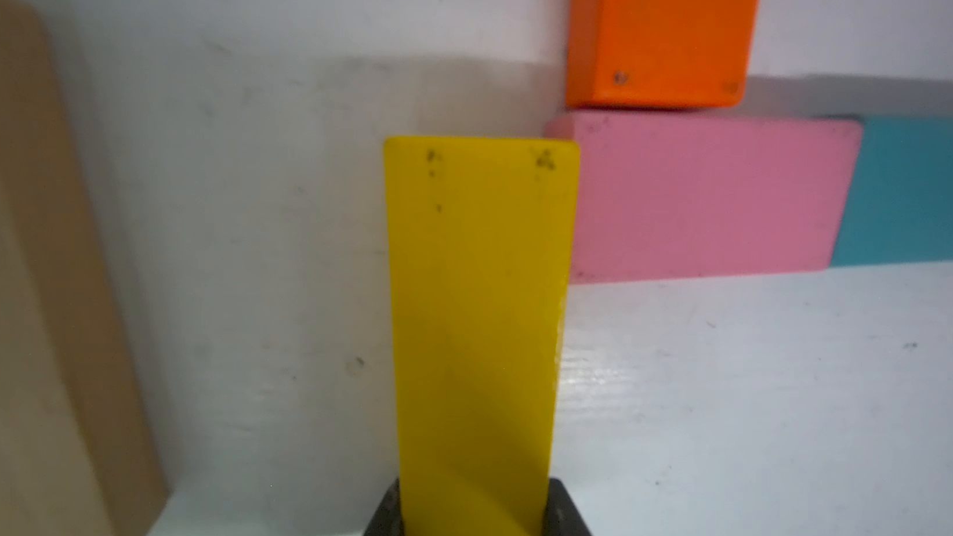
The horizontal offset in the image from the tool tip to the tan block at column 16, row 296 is 6.6 cm left.
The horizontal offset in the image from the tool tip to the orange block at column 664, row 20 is 2.9 cm right.
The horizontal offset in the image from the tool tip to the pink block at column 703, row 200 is 4.0 cm right.
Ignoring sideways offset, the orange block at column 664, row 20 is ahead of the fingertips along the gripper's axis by 0.8 cm.
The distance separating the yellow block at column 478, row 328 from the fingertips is 5.0 cm.
